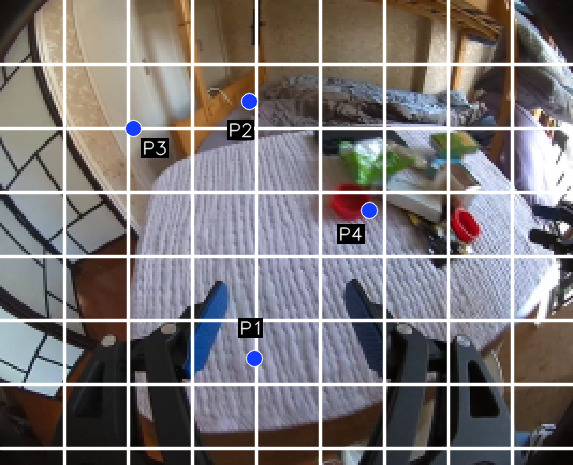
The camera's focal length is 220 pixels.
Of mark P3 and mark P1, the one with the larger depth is mark P3.
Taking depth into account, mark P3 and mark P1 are 149.4 cm apart.
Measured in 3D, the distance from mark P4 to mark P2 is 161.5 cm.
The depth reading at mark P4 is 24.3 cm.
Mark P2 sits 146.5 cm from the camera.
